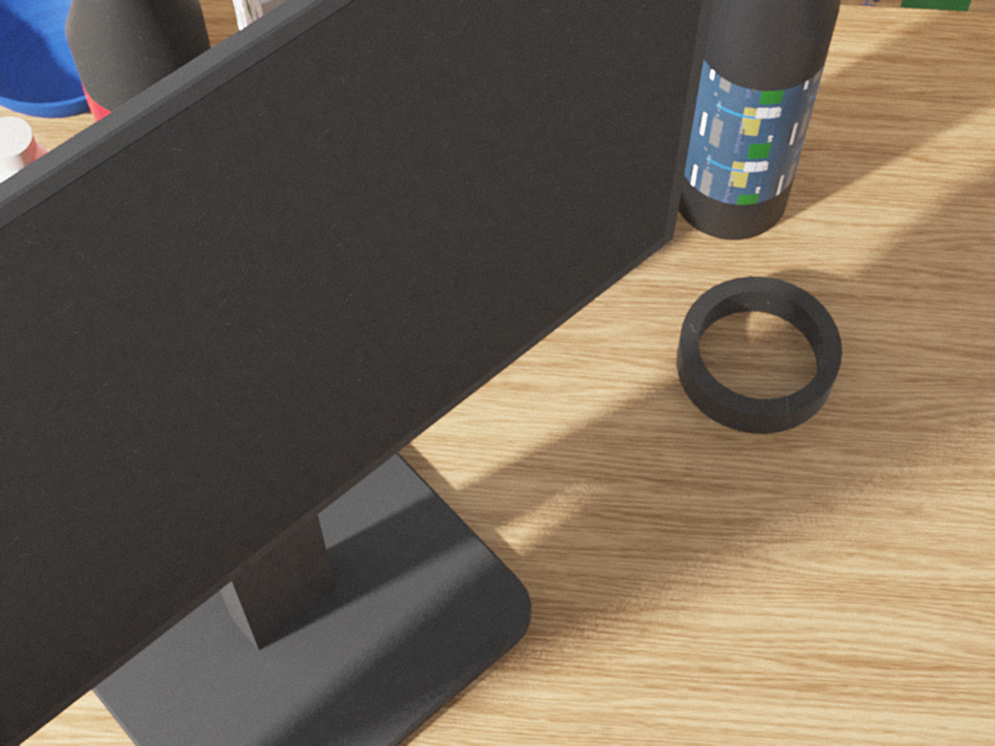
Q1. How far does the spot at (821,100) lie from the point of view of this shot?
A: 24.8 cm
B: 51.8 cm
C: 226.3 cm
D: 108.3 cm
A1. D: 108.3 cm

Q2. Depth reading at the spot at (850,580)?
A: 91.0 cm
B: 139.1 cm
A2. A: 91.0 cm

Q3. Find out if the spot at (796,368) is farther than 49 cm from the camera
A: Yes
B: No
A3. A: Yes

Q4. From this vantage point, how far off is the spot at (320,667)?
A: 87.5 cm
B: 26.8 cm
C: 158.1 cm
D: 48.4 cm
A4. A: 87.5 cm

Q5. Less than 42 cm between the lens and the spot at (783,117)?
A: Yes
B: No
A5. B: No

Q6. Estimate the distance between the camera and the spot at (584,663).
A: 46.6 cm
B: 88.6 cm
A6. B: 88.6 cm

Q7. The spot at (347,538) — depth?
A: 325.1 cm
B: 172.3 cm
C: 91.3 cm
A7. C: 91.3 cm

